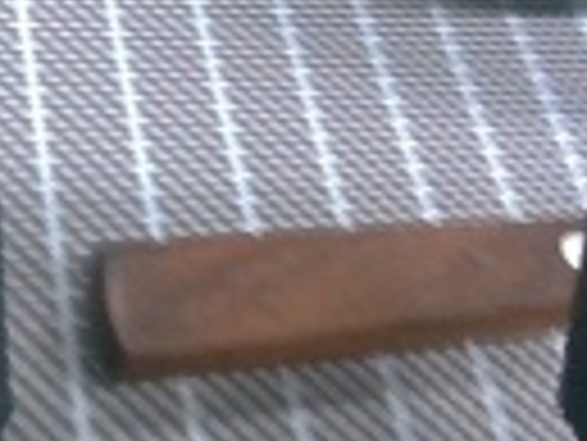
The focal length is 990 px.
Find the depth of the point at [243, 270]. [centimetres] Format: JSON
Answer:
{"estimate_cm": 11.2}
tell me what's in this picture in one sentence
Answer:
a blurry close-up of a brown, wooden-looking bar or handle lying on a grey surface, with dark gripper parts at the left and right edges.
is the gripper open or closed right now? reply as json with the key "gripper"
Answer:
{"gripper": "open"}
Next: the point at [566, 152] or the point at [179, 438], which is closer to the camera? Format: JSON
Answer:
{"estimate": "point at [179, 438]"}
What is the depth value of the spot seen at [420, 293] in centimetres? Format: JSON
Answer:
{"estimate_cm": 11.8}
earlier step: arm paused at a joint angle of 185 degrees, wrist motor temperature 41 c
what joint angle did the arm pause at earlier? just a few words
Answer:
185 degrees
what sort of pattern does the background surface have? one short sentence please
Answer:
it has a fine woven-looking texture with pale stripes running across it.
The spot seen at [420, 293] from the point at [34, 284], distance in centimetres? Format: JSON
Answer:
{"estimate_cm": 4.6}
